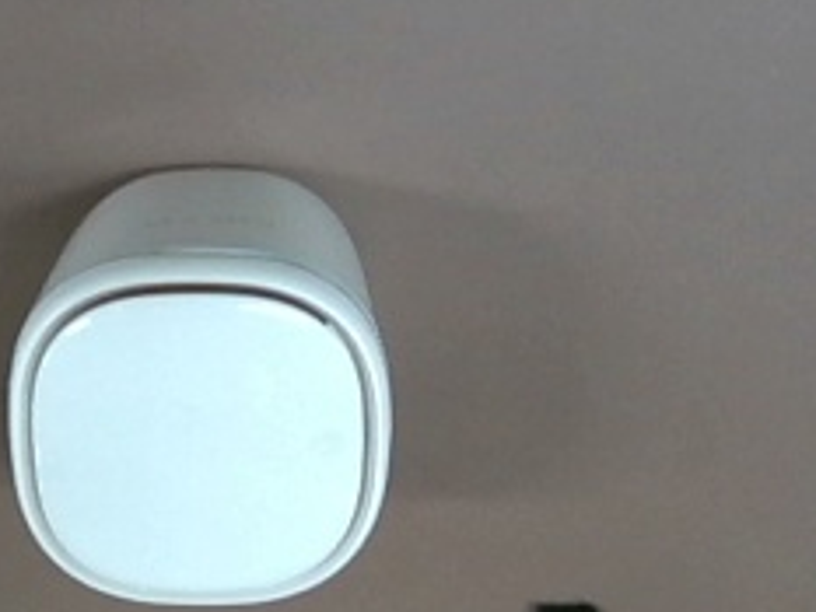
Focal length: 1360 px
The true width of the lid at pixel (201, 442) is 4.9 inches.
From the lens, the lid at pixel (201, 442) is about 18.6 inches away.
